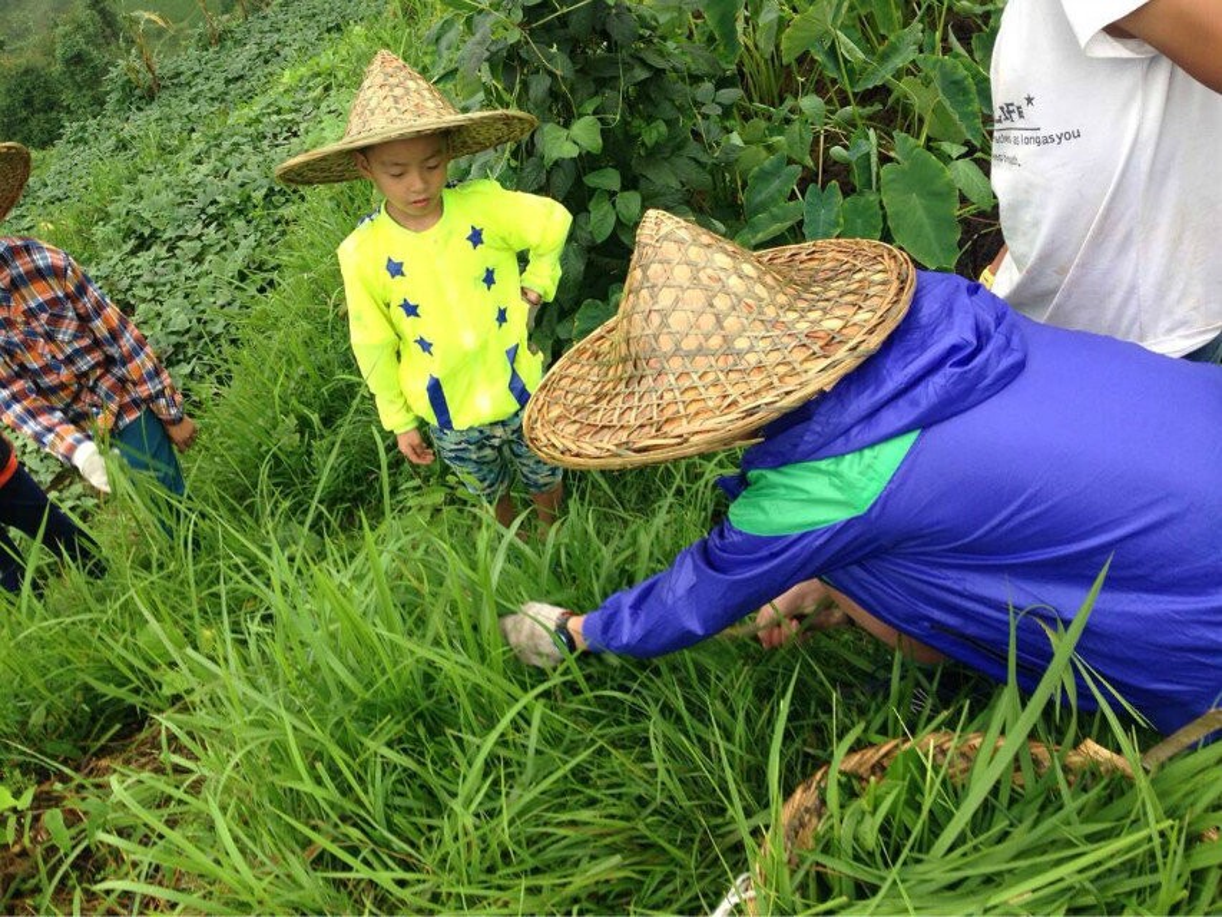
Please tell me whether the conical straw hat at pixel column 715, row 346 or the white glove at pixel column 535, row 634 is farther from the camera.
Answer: white glove
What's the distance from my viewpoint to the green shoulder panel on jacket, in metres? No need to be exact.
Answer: 1.6
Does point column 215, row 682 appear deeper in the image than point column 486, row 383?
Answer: Nope
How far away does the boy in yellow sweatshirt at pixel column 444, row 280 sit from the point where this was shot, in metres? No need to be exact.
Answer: 2.2
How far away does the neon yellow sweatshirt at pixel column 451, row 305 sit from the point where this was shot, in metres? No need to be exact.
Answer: 2.2
